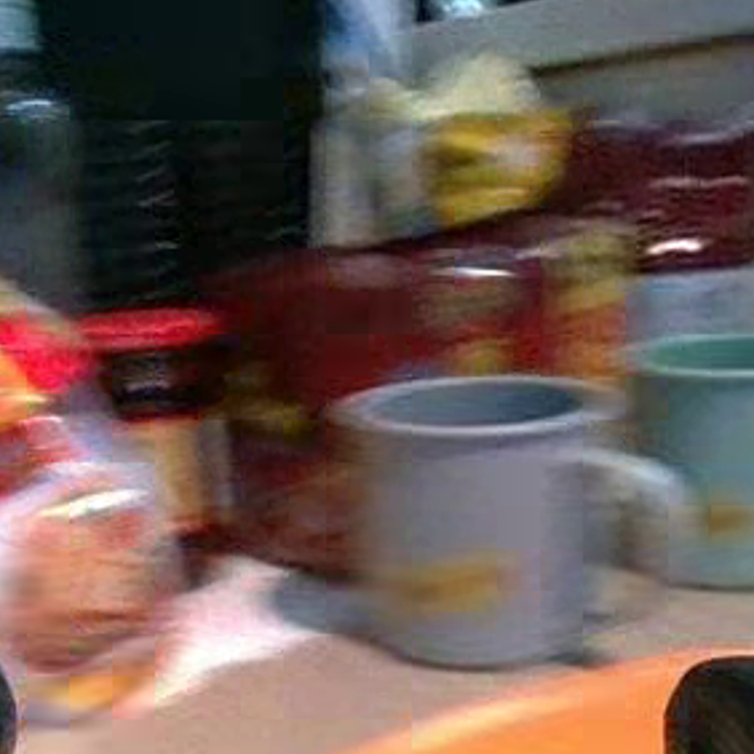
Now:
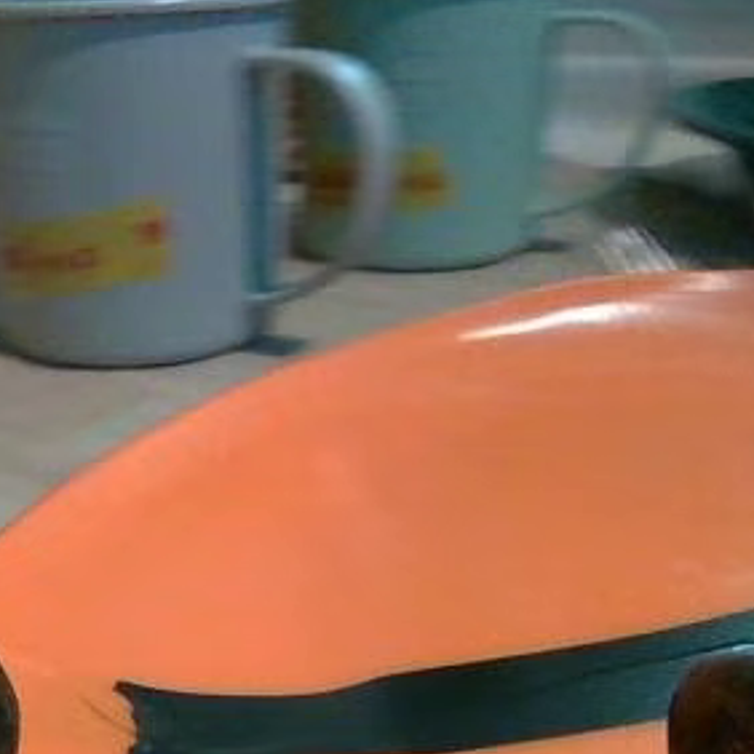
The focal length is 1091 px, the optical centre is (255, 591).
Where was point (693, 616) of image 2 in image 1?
out of view
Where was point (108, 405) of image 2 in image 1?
[441, 701]
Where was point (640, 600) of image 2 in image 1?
out of view
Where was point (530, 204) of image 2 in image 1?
out of view
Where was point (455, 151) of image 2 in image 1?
out of view
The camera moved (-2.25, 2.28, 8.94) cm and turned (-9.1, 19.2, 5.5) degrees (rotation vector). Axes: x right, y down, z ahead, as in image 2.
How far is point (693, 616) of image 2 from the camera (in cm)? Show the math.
Match in image 1: out of view, so can't triangulate
Depth ≈ 15.1 cm
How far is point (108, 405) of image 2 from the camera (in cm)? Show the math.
Match in image 1: (441, 701)
Lens distortion: small
Without the rotation = (441, 701) rotated by (9.1, -19.2, -5.5) degrees = (73, 525)
Parallax in y = 525 − 405 = 120 px
Pixels from centre = 525 − 591 = -66 px
Depth = (focal length × move down − pixels from centre × move ahead) / parallax = (1091 × 2.28 − (-66) × 8.94) / 120 = (2487.48 − (-590.04)) / 120 = 3077.52 / 120 = 25.6 cm
